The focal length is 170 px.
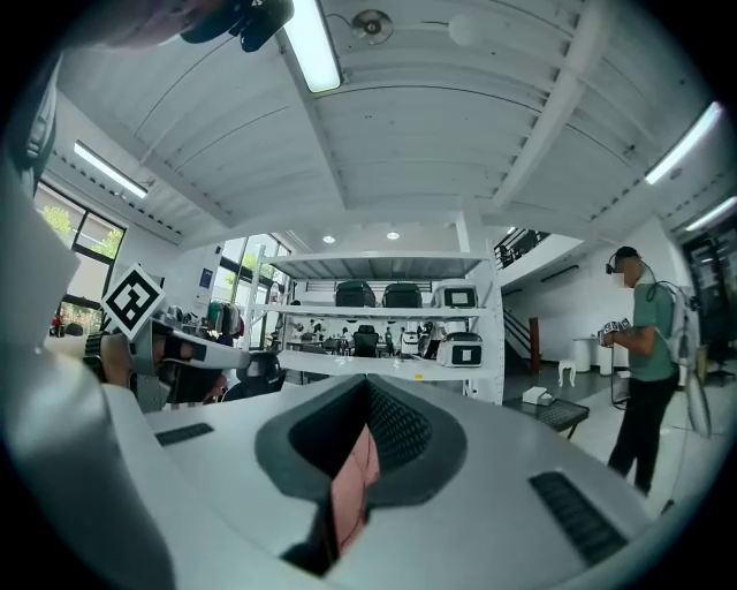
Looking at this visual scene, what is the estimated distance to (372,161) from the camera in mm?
1498

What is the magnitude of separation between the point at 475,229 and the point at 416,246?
313.8 cm

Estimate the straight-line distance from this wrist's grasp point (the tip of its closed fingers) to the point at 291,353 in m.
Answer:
1.815

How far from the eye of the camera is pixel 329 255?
4.334 feet

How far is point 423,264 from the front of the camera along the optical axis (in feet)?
4.729

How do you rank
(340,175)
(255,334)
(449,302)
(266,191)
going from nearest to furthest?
(449,302) → (340,175) → (266,191) → (255,334)

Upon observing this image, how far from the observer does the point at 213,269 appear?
12.074 ft

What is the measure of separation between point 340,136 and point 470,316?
71.69 inches

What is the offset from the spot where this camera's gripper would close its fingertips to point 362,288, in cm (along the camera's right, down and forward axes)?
(-5.3, -8.3, 130.6)

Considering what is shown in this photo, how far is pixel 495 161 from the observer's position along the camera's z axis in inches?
49.52

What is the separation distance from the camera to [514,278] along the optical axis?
3.576m

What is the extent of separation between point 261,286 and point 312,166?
5.699m

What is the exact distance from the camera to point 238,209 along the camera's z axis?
2136mm

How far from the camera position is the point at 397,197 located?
76.89 inches

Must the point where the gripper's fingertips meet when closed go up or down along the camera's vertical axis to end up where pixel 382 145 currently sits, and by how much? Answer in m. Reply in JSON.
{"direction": "up", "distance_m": 1.399}

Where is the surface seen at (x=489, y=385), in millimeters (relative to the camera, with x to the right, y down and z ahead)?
(1111, 859, 1298)

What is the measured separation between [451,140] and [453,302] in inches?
56.33

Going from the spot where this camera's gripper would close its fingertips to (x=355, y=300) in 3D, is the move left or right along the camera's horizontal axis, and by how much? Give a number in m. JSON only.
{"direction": "left", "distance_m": 0.108}

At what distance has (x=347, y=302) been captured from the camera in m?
1.413

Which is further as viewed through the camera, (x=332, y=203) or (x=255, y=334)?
(x=255, y=334)

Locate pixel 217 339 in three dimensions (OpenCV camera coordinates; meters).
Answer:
(-4.051, 1.253, 3.657)

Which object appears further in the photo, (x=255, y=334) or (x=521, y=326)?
(x=255, y=334)

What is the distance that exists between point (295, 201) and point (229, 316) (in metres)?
3.934

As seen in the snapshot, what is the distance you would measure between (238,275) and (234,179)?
4140mm

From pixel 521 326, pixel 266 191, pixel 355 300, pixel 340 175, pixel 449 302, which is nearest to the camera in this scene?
pixel 449 302

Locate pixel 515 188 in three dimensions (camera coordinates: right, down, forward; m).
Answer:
(1.508, -1.075, 1.317)
